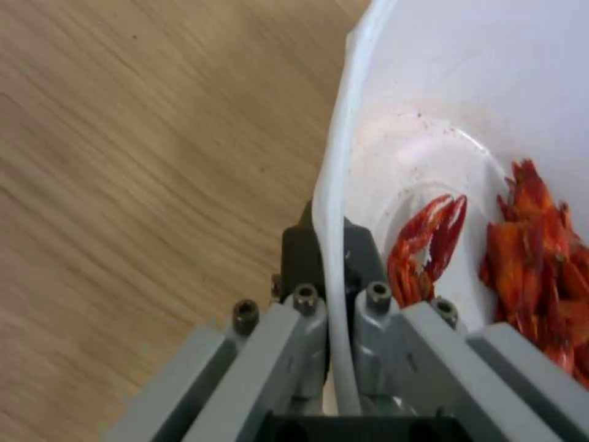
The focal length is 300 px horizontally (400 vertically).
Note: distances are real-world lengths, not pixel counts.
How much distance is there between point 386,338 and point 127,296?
0.362 feet

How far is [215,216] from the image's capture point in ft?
0.51

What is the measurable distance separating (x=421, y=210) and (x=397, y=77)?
2.51 inches

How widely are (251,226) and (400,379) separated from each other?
9.8 cm

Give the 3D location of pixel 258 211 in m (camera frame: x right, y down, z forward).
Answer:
(-0.019, -0.005, 0.166)

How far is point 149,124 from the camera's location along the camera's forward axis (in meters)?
0.15

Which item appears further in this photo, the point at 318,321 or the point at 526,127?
the point at 526,127

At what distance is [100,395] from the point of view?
0.12 metres

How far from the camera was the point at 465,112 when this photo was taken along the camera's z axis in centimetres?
20.1

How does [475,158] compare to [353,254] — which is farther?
[475,158]

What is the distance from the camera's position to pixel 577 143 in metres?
0.18

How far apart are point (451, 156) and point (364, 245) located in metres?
0.12

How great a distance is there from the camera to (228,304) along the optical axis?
0.483ft

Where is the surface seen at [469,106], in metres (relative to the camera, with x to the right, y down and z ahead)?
(0.118, -0.058, 0.198)

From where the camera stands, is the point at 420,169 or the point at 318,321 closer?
the point at 318,321

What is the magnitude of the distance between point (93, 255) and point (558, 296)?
248 mm

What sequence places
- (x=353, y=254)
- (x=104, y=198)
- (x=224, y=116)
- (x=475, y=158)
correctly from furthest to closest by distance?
(x=475, y=158) > (x=224, y=116) > (x=104, y=198) > (x=353, y=254)

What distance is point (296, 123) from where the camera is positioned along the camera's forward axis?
0.19 metres

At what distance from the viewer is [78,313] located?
4.86 inches

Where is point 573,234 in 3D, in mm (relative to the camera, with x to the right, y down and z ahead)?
(180, 6, 190)

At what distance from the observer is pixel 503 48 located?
17.6 cm

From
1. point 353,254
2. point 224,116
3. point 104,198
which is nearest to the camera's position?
point 353,254

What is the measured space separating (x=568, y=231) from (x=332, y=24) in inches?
7.54
